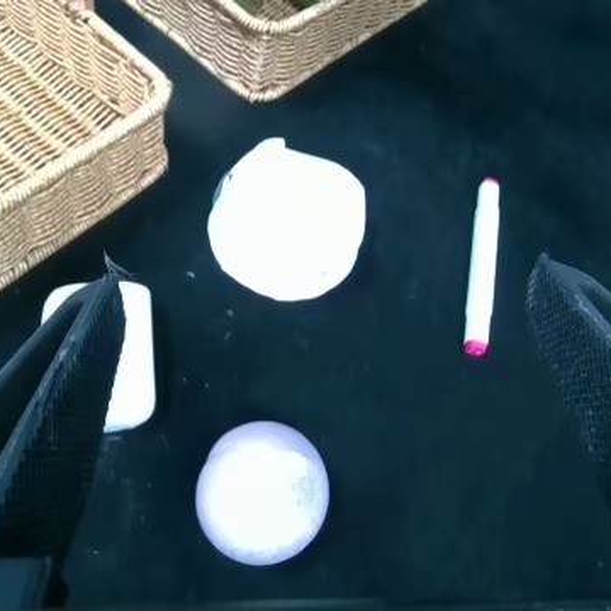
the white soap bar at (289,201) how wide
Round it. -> 10 cm.
